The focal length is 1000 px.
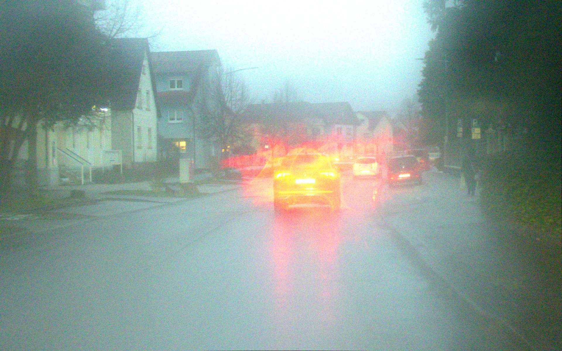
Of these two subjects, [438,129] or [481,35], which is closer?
[481,35]

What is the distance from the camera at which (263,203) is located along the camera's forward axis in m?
26.5

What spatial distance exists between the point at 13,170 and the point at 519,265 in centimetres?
3316

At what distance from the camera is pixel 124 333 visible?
8.54 meters

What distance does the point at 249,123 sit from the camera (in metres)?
70.3

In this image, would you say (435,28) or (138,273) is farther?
(435,28)

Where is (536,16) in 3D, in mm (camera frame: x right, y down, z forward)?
(3666, -2203, 14282)

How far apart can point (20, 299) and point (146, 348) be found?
3381 mm

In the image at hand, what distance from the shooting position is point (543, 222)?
17694 mm

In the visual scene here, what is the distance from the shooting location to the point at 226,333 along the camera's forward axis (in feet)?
27.9

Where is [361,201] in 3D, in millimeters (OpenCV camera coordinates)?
(2170, 773, 26502)

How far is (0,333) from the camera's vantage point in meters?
8.54

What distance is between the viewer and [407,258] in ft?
48.7

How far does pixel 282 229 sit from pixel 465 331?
701 inches

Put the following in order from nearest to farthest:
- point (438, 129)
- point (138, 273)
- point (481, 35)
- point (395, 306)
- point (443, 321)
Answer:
1. point (443, 321)
2. point (395, 306)
3. point (138, 273)
4. point (481, 35)
5. point (438, 129)

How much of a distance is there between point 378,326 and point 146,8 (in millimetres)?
25553

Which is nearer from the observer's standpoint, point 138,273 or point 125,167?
point 138,273

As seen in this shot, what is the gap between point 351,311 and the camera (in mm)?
9739

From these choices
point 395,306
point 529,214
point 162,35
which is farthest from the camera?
point 162,35

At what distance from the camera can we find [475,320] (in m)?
9.31

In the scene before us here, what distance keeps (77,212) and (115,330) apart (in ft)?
64.6

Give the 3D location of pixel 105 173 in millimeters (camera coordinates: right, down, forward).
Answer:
(-9726, 86, 56245)

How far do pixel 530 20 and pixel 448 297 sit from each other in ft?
17.0
